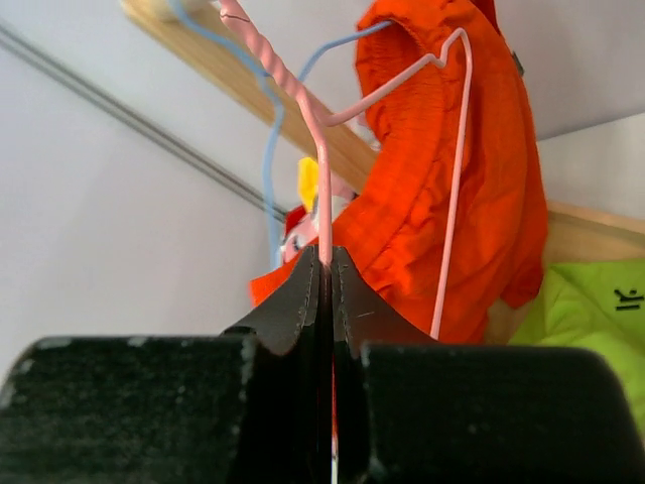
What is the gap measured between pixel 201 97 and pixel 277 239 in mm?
483

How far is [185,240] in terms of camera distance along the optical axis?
3.012 feet

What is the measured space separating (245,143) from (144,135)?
0.813ft

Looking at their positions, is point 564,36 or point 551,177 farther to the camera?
point 551,177

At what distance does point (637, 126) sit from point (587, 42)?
182 millimetres

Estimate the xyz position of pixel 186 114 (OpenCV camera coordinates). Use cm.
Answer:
(-26.8, -21.7, 78.0)

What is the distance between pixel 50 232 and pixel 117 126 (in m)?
0.271

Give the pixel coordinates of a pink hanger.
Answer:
(323,192)

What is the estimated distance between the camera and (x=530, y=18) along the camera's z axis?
1.592 feet

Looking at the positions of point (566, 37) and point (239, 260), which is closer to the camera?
point (566, 37)

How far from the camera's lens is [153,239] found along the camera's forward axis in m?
0.865

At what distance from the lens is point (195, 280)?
916 mm

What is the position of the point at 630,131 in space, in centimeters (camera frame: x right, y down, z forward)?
(47.2, -13.6, 58.4)

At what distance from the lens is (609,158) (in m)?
0.587

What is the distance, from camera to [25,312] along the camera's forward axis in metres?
0.676

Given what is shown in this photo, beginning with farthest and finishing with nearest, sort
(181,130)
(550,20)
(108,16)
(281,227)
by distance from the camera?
(281,227) > (181,130) > (108,16) > (550,20)

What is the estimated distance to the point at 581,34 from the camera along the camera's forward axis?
0.490 metres

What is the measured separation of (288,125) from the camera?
36.5 centimetres
